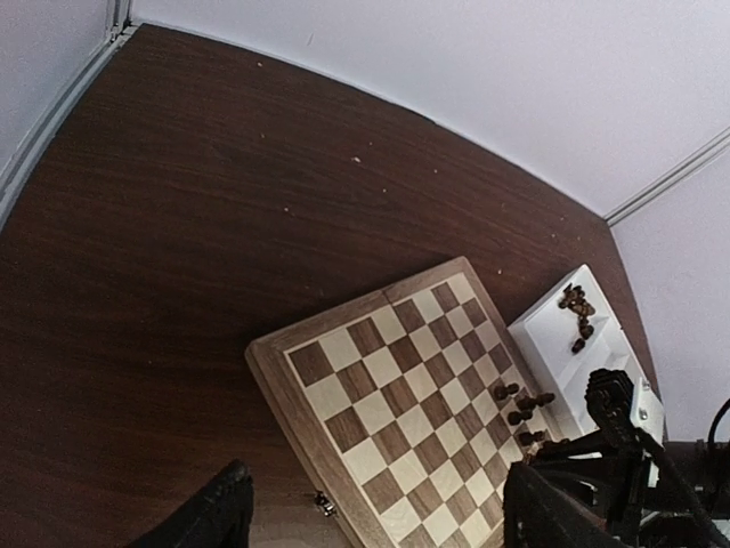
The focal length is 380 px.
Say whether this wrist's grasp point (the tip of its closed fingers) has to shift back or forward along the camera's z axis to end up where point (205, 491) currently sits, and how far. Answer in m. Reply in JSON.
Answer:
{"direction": "back", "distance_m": 0.020}

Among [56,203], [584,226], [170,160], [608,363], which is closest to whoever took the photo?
[56,203]

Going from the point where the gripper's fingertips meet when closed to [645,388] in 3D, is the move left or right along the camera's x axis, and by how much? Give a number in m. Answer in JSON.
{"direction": "right", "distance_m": 0.172}

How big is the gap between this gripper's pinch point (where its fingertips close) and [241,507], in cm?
3.7

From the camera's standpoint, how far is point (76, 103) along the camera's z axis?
31.1 centimetres

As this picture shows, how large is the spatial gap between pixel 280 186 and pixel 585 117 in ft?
2.05

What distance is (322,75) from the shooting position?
539 mm

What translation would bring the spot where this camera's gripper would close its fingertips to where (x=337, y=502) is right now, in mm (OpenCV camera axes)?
(-31, 115, 171)

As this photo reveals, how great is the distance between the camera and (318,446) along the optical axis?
278mm

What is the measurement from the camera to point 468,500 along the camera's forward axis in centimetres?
31.6

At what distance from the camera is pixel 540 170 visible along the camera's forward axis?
0.78 meters

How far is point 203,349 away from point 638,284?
992 mm

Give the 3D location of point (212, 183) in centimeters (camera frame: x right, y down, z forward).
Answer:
(-16.7, -10.4, 36.0)

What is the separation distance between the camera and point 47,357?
217 mm

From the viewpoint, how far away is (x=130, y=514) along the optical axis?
20.4cm

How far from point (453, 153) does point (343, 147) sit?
0.22 metres

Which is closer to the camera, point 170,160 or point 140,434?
point 140,434

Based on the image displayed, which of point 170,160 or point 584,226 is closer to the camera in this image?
point 170,160

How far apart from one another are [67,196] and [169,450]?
0.809ft

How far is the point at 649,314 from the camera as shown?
795mm

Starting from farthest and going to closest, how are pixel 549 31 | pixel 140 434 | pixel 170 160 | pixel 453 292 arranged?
1. pixel 549 31
2. pixel 453 292
3. pixel 170 160
4. pixel 140 434

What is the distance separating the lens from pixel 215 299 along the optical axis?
313 mm

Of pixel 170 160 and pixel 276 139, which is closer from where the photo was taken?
pixel 170 160

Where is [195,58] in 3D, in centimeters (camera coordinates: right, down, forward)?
(-24.8, -31.1, 42.5)

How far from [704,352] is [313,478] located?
34.24 inches

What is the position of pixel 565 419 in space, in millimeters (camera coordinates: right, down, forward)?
(240, 170, 428)

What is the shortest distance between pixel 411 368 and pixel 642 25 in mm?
689
